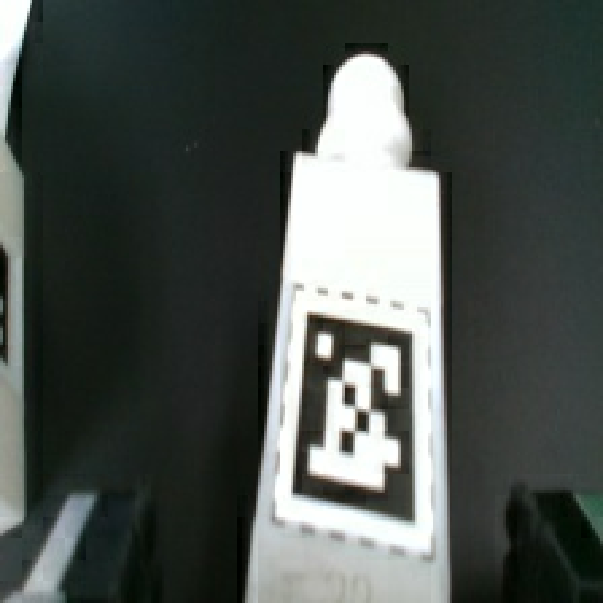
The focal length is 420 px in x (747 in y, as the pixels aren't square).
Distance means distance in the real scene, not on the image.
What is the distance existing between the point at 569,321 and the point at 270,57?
10.0 centimetres

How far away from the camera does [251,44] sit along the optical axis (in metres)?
0.15

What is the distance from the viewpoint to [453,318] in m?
0.11

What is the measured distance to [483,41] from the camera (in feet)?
0.47

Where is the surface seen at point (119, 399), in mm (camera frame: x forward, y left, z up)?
(107, 47, -15)

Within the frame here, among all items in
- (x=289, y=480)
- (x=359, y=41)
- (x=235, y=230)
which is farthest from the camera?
(x=359, y=41)

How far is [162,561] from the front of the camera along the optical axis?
0.310ft

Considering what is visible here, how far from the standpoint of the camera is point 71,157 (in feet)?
0.43

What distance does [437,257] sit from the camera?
8.2cm

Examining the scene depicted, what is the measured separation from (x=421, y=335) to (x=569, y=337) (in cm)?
5.7

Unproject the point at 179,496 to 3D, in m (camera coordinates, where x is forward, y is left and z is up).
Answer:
(0.099, 0.030, -0.026)

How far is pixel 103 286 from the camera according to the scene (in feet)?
0.39

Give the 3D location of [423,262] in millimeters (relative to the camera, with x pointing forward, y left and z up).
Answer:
(82, -23, 4)

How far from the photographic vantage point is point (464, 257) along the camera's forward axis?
118 millimetres

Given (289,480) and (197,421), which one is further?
(197,421)

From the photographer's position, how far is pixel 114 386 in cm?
10.8

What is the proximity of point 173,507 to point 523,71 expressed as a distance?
0.13m

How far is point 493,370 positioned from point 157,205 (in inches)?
3.79

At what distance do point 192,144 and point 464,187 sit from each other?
3.26 inches

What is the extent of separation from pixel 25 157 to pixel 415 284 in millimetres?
121

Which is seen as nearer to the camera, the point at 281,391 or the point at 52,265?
the point at 281,391

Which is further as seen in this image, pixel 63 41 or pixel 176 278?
pixel 63 41

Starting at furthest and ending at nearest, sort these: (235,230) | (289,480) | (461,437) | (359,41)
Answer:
(359,41) > (235,230) > (461,437) > (289,480)
